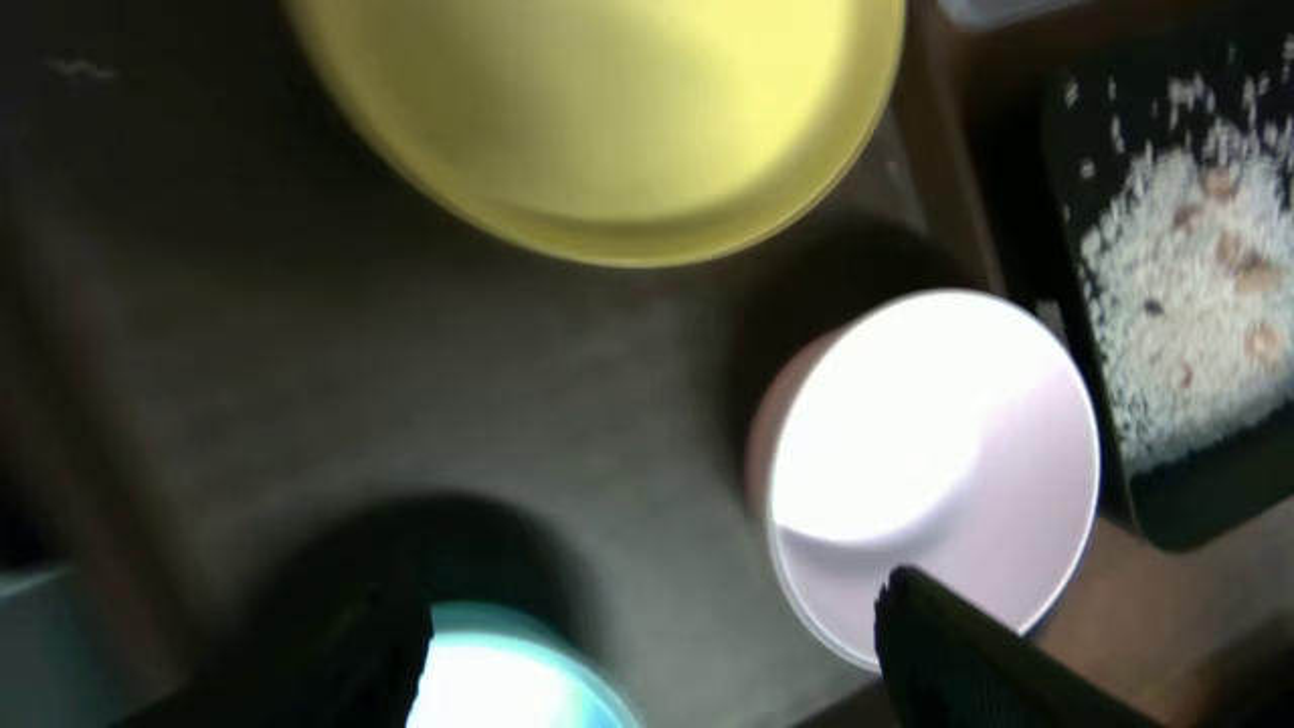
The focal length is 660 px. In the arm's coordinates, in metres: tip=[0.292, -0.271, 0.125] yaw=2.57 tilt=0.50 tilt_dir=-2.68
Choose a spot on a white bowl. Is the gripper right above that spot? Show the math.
White bowl: at (922, 456)
Going straight down, the gripper lands at: (545, 453)
Error right in the picture ≈ 0.141 m
Error up in the picture ≈ -0.005 m
Picture right, in the arm's axes = (cos(yaw), sin(yaw)) = (cos(2.57), sin(2.57)) = (-0.841, 0.541)
Picture up, in the arm's axes = (-sin(yaw), cos(yaw)) = (-0.541, -0.841)
Move = error right × picture right + error up × picture up = 0.141 × (-0.841, 0.541) + (-0.005) × (-0.541, -0.841) = (-0.116, 0.080) m
New position = tip + move = (0.292, -0.271) + (-0.116, 0.080) = (0.176, -0.191) m
Distance to move = √((-0.116)² + 0.080²) = 0.141 m
Lined up (within 0.02 m)? 0.141 ≥ 0.02, so no
